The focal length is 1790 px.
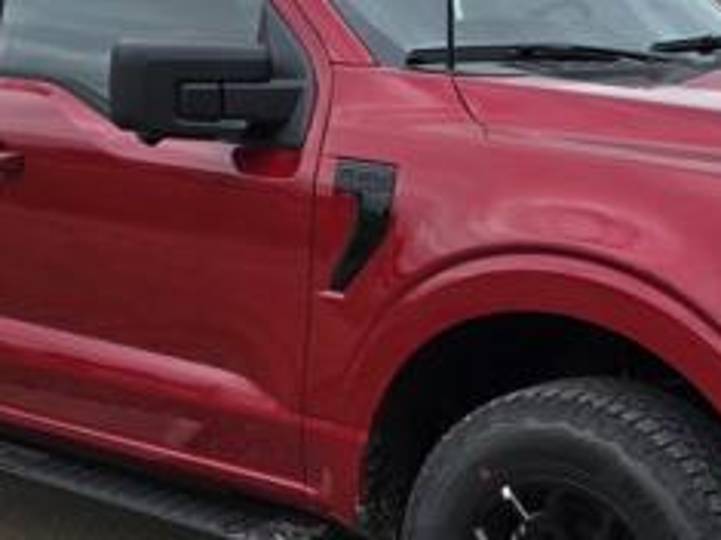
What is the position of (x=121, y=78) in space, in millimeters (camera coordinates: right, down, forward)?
(-469, -375, 3511)

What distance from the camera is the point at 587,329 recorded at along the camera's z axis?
3491mm

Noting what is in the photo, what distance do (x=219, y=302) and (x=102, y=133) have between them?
0.50 meters

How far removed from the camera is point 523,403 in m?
3.39

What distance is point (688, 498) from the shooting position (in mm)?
3105

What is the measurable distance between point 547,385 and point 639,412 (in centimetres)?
26

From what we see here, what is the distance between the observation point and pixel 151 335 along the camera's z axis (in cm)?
397

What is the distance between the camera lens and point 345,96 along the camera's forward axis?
3.65 meters

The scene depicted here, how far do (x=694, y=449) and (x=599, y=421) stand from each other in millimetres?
184

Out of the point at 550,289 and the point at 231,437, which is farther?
the point at 231,437

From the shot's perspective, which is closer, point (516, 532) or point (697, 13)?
point (516, 532)

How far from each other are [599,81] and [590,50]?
1.20 ft

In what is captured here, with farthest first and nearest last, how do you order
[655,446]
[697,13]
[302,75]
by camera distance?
[697,13], [302,75], [655,446]

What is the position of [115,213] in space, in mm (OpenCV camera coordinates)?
(-543, -125, 3959)

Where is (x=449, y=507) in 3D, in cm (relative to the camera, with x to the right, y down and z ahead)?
(17, 46, 345)

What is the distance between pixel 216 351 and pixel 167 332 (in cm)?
15

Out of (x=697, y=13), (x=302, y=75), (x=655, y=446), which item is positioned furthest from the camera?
(x=697, y=13)

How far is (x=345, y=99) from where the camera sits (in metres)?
3.65

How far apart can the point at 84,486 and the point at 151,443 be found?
0.22 meters

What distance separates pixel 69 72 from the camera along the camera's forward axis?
4.15 m

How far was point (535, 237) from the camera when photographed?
10.8ft

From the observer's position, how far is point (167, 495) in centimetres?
404

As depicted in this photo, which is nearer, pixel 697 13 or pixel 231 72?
pixel 231 72
